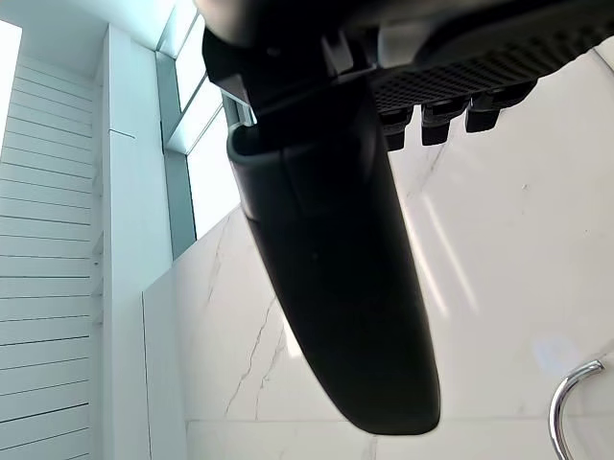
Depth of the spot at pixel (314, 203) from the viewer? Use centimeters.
4.8 centimeters
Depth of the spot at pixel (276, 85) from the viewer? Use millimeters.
45 millimeters
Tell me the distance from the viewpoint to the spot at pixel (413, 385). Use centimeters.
6.2 centimeters
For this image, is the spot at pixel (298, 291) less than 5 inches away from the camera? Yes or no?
yes
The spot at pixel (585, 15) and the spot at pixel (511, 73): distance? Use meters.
0.014 meters
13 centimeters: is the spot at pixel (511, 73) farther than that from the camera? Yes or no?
no
